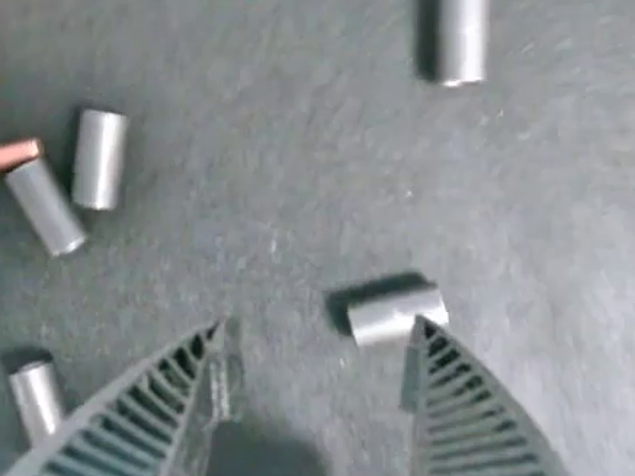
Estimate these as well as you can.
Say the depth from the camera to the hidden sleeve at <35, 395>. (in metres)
0.244 metres
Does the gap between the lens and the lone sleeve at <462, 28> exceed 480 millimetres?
No
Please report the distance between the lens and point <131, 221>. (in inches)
9.8 inches
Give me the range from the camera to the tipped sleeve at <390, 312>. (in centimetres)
23.9 centimetres
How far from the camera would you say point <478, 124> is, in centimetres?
24.3 centimetres
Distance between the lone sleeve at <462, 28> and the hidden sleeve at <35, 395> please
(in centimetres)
20.8 centimetres
